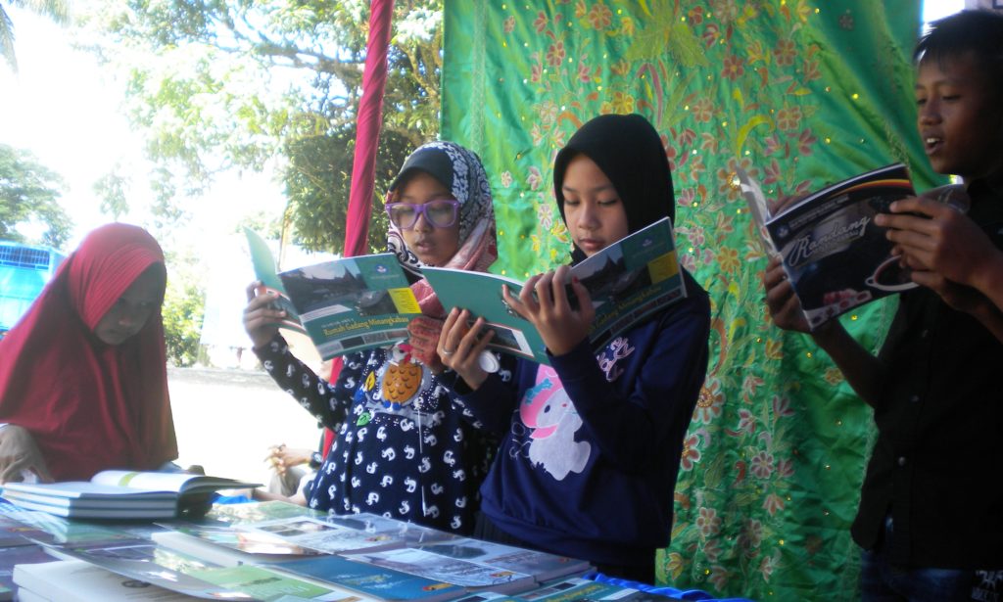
(1) How far does the camera sit from the girl wearing purple glasses at (401,377)? Reply in plain English.
Solution: The girl wearing purple glasses at (401,377) appears at a camera distance of 175 cm.
(2) Find the real distance, not the image one, between the girl wearing purple glasses at (401,377) and the surface at (370,279). Reply in plain English.
Solution: The girl wearing purple glasses at (401,377) and the surface at (370,279) sit about 24 cm from each other.
(3) Now find how far the surface at (410,495) is from the surface at (636,216). Reply in plain English.
Solution: distance from the surface at (636,216) to the surface at (410,495) is roughly 53 cm
(4) Give the depth of the surface at (346,304) relative to the camera. Reply in plain English.
Solution: The depth of the surface at (346,304) is 163 cm.
(5) What's the camera depth reading for the surface at (410,495)? Reply in plain English.
Solution: From the look of it, the surface at (410,495) is 169 cm from the camera.
(6) Work out how far the surface at (636,216) is from the camera's viewpoint. Reply in plain English.
Solution: The surface at (636,216) sits 159 cm from the camera.
(7) Estimate the distance between the camera and the surface at (370,279). Reply in plain English.
Solution: From where the picture was taken, the surface at (370,279) is about 157 cm away.
